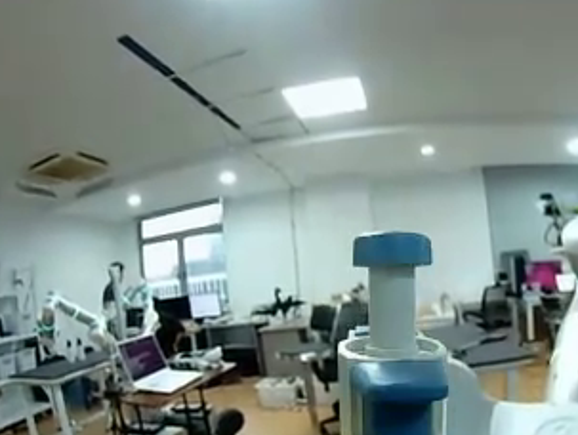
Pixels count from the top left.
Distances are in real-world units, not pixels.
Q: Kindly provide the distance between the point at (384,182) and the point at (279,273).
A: roughly 6.2 feet
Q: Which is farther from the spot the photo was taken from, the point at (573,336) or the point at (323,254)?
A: the point at (323,254)
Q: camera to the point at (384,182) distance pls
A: roughly 17.6 feet
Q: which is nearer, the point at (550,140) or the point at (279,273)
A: the point at (550,140)
